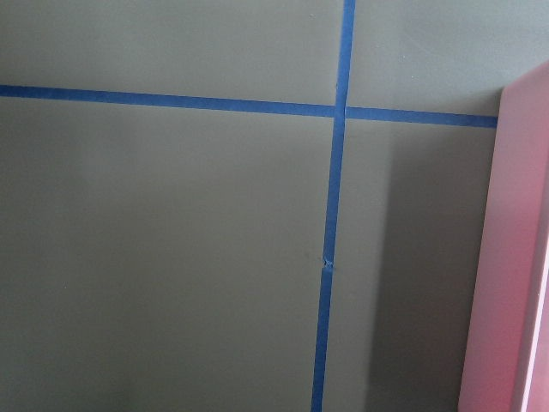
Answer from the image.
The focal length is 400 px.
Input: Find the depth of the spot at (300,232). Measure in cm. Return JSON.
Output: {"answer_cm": 35.4}
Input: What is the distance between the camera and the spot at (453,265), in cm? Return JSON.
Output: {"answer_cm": 35.2}
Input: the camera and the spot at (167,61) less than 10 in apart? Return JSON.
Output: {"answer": false}
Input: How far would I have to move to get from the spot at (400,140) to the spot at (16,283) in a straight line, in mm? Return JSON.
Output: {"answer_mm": 370}
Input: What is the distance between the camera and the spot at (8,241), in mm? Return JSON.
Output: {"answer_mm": 363}
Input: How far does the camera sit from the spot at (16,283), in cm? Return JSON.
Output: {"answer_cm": 36.7}
